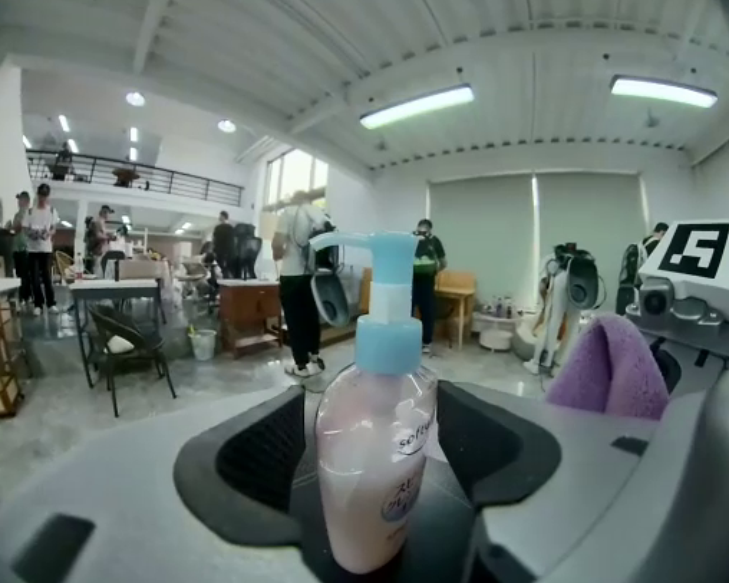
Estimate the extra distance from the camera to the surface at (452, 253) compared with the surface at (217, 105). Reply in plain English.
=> Close to 5.8 ft.
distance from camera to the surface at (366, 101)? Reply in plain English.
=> I'd say 6.5 ft.
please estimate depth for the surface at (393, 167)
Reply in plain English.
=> I'd estimate 12.0 ft.
